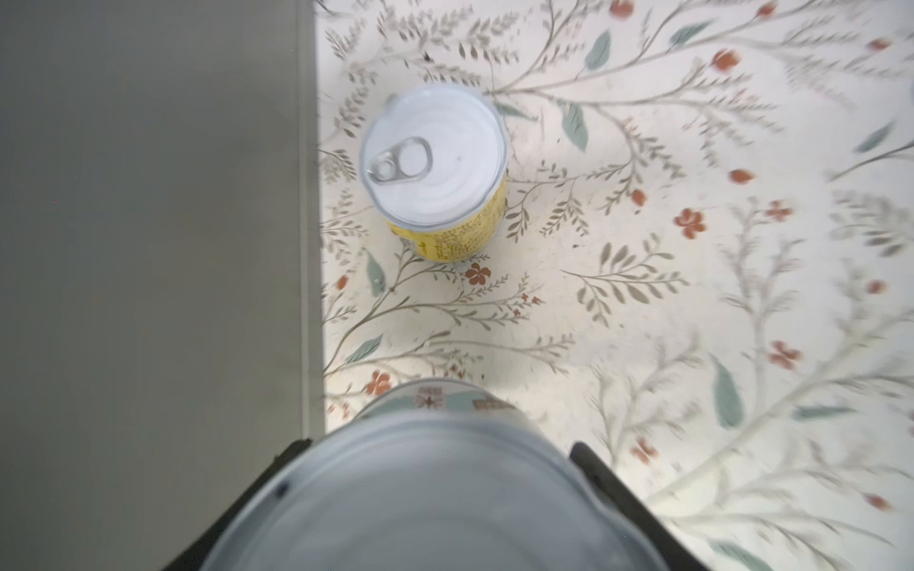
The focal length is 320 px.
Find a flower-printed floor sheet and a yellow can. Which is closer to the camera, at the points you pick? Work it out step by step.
Flower-printed floor sheet: pixel (680, 304), depth ~ 18.2 cm
Yellow can: pixel (433, 161), depth ~ 15.9 cm
Depths: 15.9 < 18.2
Closer: yellow can
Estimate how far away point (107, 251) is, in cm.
10.4
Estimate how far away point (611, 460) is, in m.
0.174
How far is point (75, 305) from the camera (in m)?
0.095
